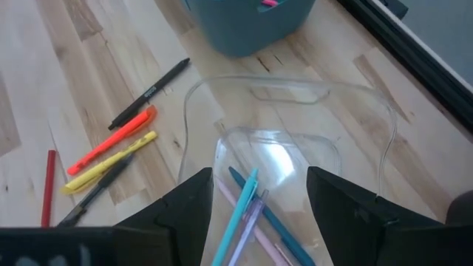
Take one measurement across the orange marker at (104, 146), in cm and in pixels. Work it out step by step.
Physical size ≈ 13.6 cm
Edge pixels: (68, 172), (156, 110)
Apparent size = √((156 − 68)² + (172 − 110)²) = 108 px
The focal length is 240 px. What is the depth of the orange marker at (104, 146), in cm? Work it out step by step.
Distance = focal length × physical size / apparent size = 240 × 13.6 / 108 = 30.2 cm
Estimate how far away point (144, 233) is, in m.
0.045
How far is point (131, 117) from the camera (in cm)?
32.4
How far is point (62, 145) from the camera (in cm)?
32.1
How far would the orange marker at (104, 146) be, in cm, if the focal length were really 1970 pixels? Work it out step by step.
Distance = focal length × physical size / apparent size = 1970 × 13.6 / 108 = 248.1 cm
